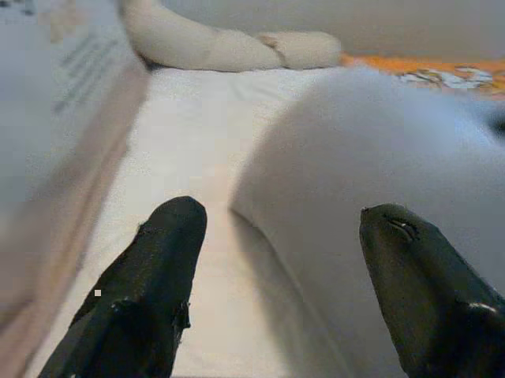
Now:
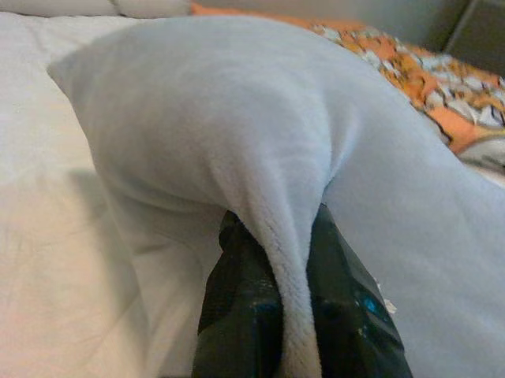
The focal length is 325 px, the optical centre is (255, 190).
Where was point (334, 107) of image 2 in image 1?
out of view
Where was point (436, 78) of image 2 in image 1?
out of view
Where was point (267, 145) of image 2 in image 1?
out of view
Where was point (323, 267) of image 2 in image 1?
on the gripper
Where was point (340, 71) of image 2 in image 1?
out of view
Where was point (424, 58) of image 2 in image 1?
out of view
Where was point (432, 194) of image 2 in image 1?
out of view
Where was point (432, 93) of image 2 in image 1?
out of view
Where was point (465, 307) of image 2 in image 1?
out of view
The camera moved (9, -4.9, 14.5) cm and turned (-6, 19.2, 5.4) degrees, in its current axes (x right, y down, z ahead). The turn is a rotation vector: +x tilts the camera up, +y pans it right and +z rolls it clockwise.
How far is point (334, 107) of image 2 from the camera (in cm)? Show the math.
In image 1: out of view, so can't triangulate
Depth ≈ 11.2 cm
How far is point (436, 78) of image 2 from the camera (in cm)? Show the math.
In image 1: out of view, so can't triangulate
Depth ≈ 104.1 cm
